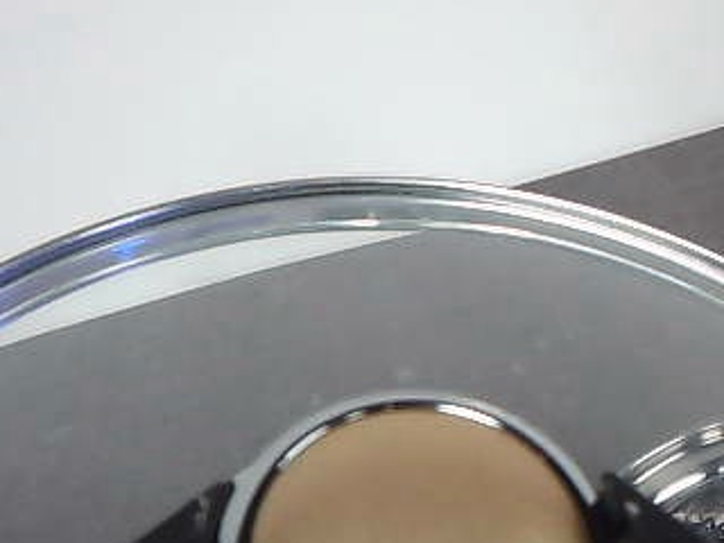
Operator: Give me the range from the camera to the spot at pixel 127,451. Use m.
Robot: 0.730 meters
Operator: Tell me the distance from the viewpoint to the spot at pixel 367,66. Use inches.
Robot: 31.6 inches
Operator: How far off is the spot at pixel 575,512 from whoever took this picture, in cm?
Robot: 10.6 centimeters
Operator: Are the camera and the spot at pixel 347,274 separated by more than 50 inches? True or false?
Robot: false
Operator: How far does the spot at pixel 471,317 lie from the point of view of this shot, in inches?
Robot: 30.2 inches
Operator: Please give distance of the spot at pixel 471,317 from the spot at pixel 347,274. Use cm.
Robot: 13.4 centimeters
